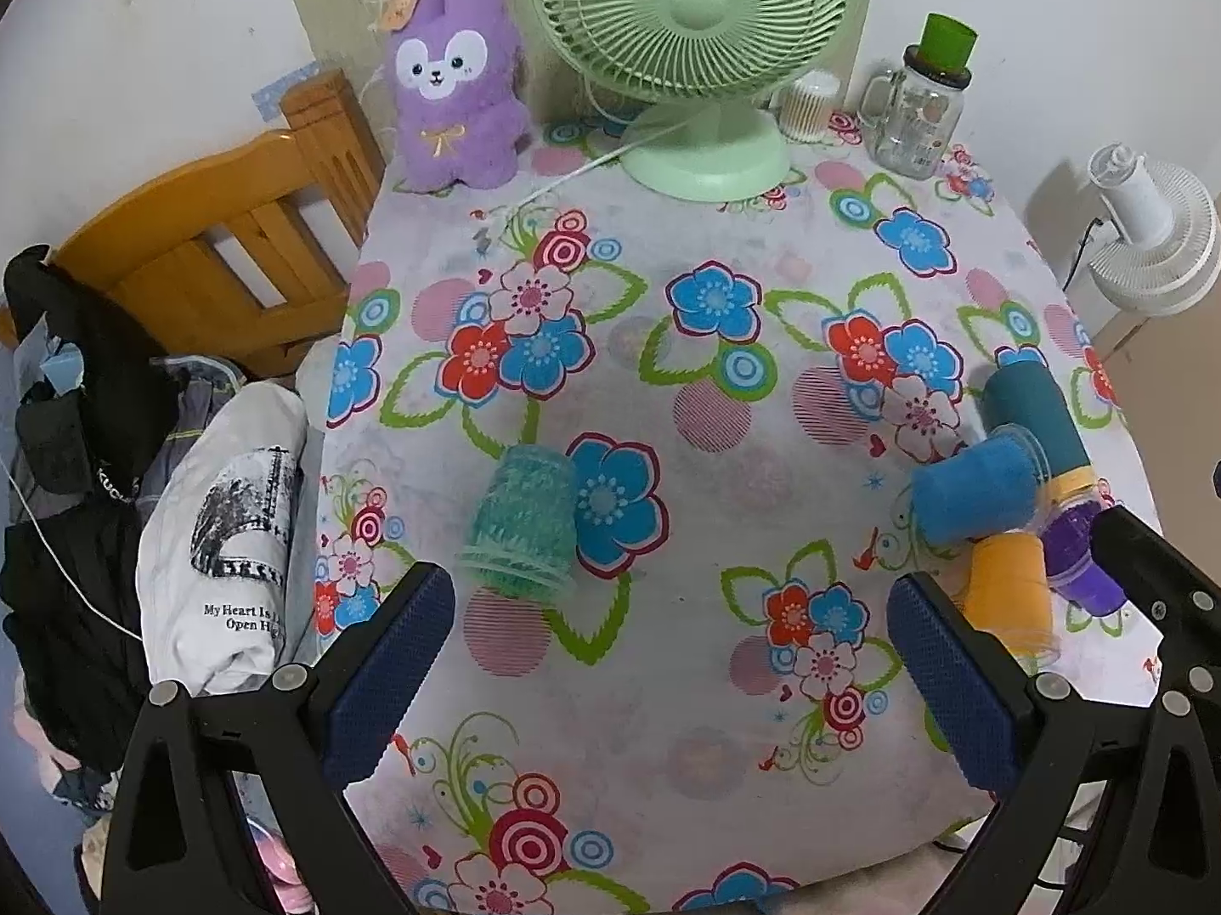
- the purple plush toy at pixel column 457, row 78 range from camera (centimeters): 36.4
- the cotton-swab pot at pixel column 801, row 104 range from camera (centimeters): 46.5
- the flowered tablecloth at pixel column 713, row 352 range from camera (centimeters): 38.2
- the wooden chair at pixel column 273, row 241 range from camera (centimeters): 50.7
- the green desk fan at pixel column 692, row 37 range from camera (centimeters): 27.0
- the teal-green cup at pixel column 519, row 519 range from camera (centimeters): 26.5
